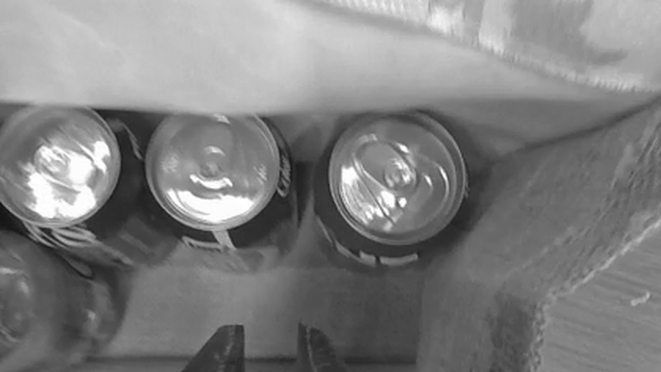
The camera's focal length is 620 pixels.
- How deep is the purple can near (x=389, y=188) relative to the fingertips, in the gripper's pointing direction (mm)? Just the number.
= 97
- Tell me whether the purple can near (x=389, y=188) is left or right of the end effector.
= right
